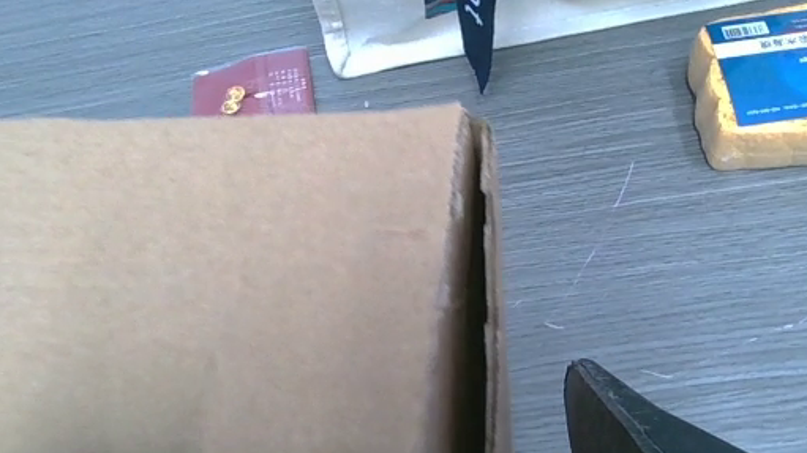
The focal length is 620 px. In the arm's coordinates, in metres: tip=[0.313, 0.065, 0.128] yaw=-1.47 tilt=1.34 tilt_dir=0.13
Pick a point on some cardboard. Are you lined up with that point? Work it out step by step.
Cardboard: pixel (256, 300)
Where the gripper would land, going straight down: (442, 370)
Offset right in the image ≈ -0.012 m
Offset up in the image ≈ -0.017 m (measured in the arm's xy plane; from this camera angle, the point appears above the landing spot)
Image right, in the arm's axes = (cos(yaw), sin(yaw)) = (cos(-1.47), sin(-1.47)) = (0.101, -0.995)
Image up, in the arm's axes = (-sin(yaw), cos(yaw)) = (0.995, 0.101)
Move = offset right * image right + offset up * image up = -0.012 * (0.101, -0.995) + (-0.017) * (0.995, 0.101) = (-0.018, 0.010) m
New position = tip + move = (0.313, 0.065) + (-0.018, 0.010) = (0.295, 0.075) m
Length of the move = sqrt((-0.018)^2 + 0.010^2) = 0.021 m
Lined up (within 0.02 m)? 0.021 >= 0.02, so no
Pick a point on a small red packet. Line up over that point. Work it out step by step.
Small red packet: pixel (270, 82)
Where the gripper would land, going straight down: (442, 370)
Offset right in the image ≈ -0.118 m
Offset up in the image ≈ 0.214 m
Image right, in the arm's axes = (cos(yaw), sin(yaw)) = (cos(-1.47), sin(-1.47)) = (0.101, -0.995)
Image up, in the arm's axes = (-sin(yaw), cos(yaw)) = (0.995, 0.101)
Move = offset right * image right + offset up * image up = -0.118 * (0.101, -0.995) + 0.214 * (0.995, 0.101) = (0.201, 0.139) m
New position = tip + move = (0.313, 0.065) + (0.201, 0.139) = (0.514, 0.204) m
Length of the move = sqrt(0.201^2 + 0.139^2) = 0.244 m
Lined up before moving (within 0.02 m)? 0.244 >= 0.02, so no
